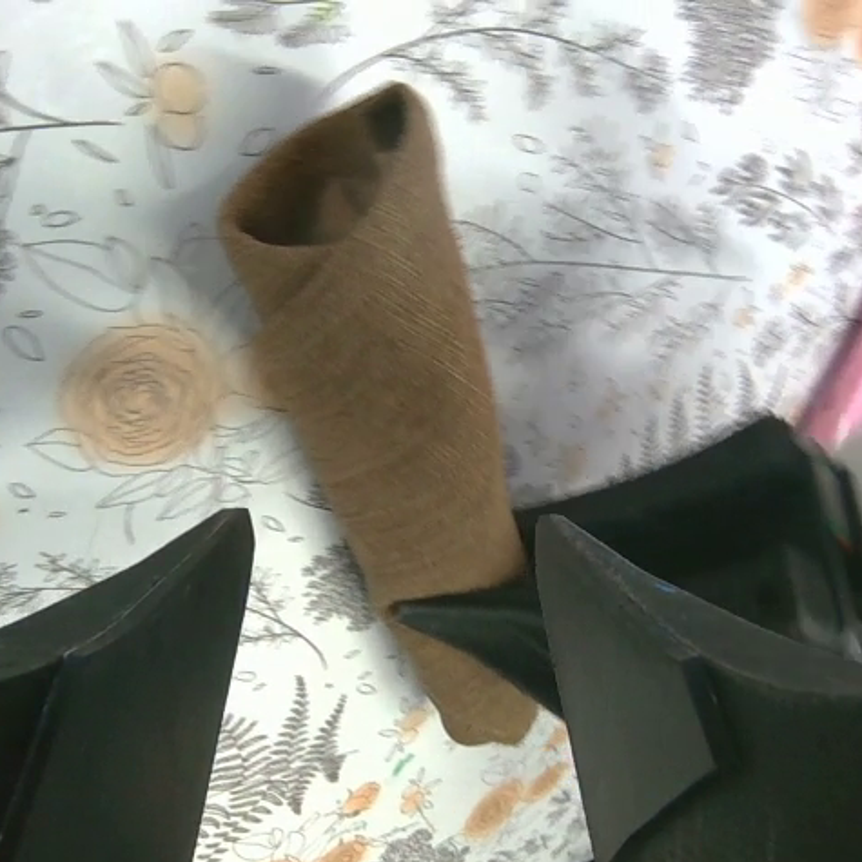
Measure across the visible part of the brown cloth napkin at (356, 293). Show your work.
True span ≈ 13.5 cm
Edges: (310, 125), (439, 592)
Apparent span = sqrt((439 - 310)^2 + (592 - 125)^2) = 484 px
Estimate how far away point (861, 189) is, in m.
0.33
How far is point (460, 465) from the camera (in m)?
0.19
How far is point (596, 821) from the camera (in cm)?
10.6
